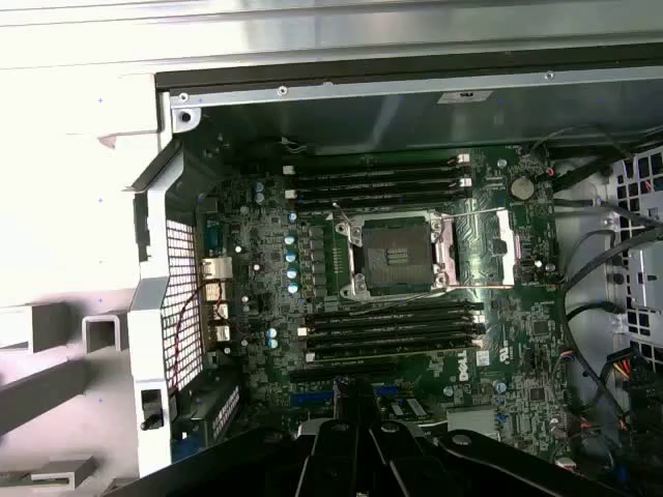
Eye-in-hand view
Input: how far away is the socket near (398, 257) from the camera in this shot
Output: 35.5 centimetres
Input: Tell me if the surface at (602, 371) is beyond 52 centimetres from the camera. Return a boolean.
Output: false
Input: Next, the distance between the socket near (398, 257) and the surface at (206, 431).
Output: 20.1 centimetres
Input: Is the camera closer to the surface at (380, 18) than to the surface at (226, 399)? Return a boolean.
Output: true
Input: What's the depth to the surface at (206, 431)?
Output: 24.6 centimetres
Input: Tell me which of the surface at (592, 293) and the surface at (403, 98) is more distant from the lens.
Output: the surface at (592, 293)
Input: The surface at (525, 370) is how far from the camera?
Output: 35.7 centimetres
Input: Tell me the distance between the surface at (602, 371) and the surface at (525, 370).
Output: 6.3 centimetres
